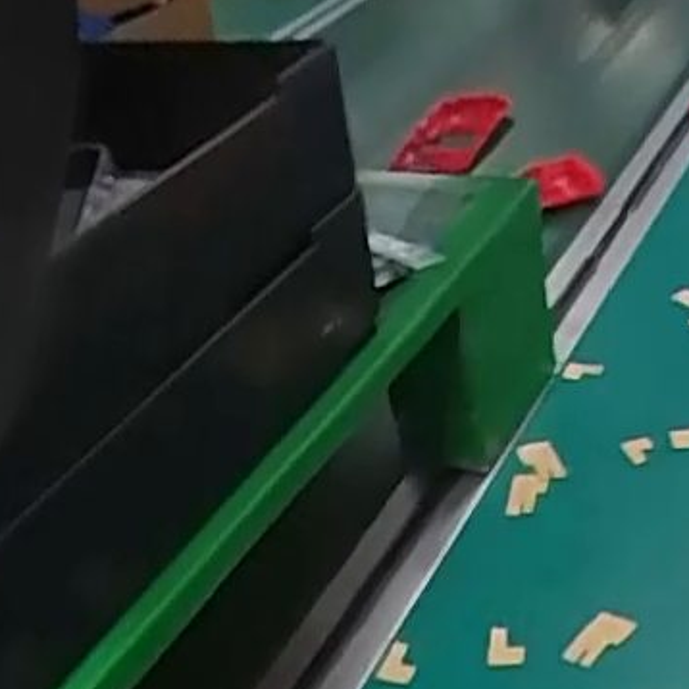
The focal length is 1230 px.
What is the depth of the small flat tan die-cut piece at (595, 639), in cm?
46.7
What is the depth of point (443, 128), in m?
0.957
